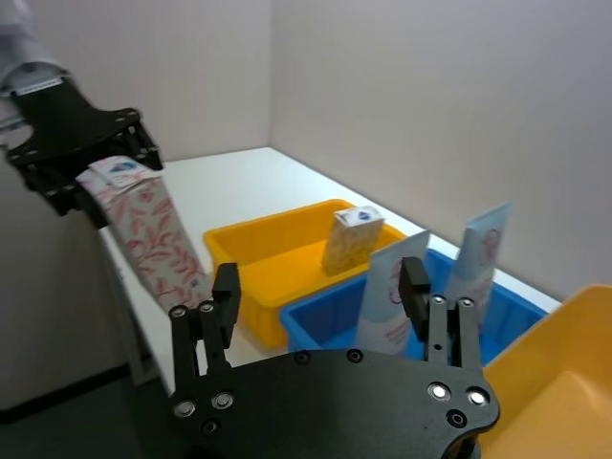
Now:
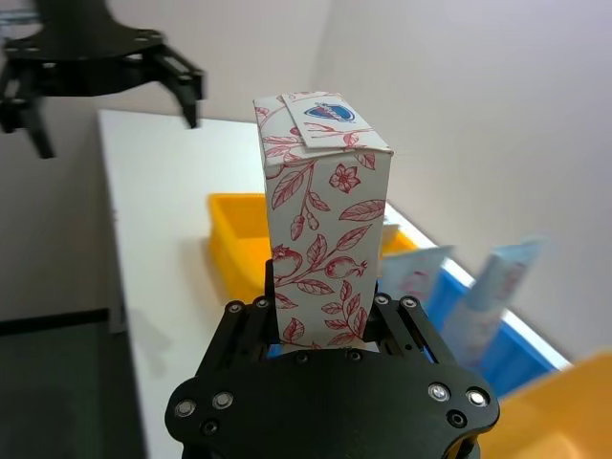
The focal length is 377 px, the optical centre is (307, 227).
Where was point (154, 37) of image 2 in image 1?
[130, 115]
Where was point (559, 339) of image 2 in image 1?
[552, 287]
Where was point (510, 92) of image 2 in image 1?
[453, 75]
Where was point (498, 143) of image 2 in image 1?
[454, 123]
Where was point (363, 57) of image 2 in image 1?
[314, 70]
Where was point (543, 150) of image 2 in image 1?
[495, 120]
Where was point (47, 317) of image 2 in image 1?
[70, 386]
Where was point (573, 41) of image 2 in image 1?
[495, 20]
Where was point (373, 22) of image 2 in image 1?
[315, 36]
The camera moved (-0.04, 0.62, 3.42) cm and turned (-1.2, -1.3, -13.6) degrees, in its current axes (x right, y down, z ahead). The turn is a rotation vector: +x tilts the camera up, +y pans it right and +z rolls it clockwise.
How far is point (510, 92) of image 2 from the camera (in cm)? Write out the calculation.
Match in image 1: (453, 75)
Lens distortion: small
With the camera's turn undone = (453, 75) rotated by (1.2, 1.3, 13.6) degrees = (497, 105)
Disparity in x = 497 - 510 = -13 px
Pixels from centre = 497 - 307 = 190 px
Depth = (focal length × move right - pixels from centre × move ahead) / disparity = (377 × (-0.04) - 190 × 3.42) / (-13) = (-15.08 - 649.8) / (-13) = -664.88 / (-13) = 51.1 cm
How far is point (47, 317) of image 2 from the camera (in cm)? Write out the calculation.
Match in image 1: (70, 386)
Lens distortion: small
With the camera's turn undone = (70, 386) rotated by (1.2, 1.3, 13.6) degrees = (54, 317)
Disparity in x = 54 - 47 = 7 px, too small to triangulate
Estimated depth ≈ 106.3 cm
